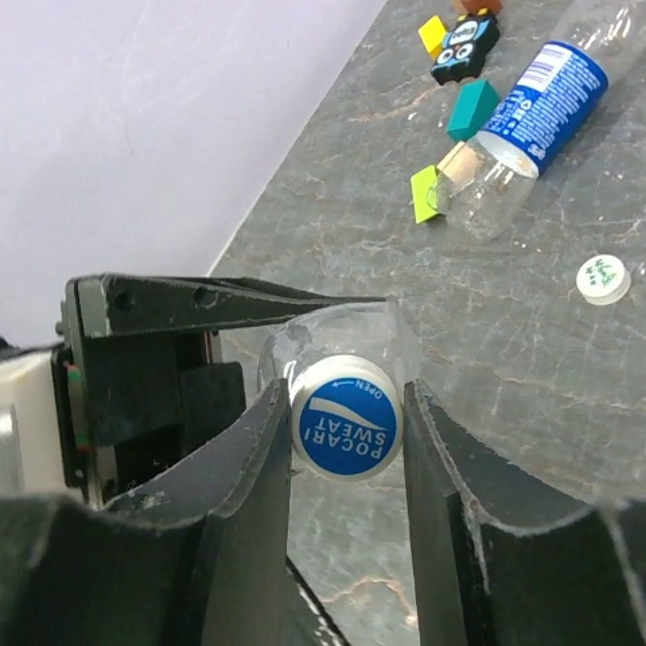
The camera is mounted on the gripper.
After mirroring the image top-to-bottom, is the small white cap @ (603, 275) on the right or left side?

right

Dragging the small white cap @ (603, 275) to the right in the image: away from the centre or toward the centre?

away from the centre

If this photo were flipped upside down, would the bottle @ (603, 32) appear below the small white cap @ (603, 275)?

yes

Would the bottle @ (603, 32) be right of centre in a horizontally flipped copy of this image?

no

If the photo is revealed on screen with an upward wipe, which of the bottle @ (603, 32) or the small white cap @ (603, 275) shows up first?

the small white cap

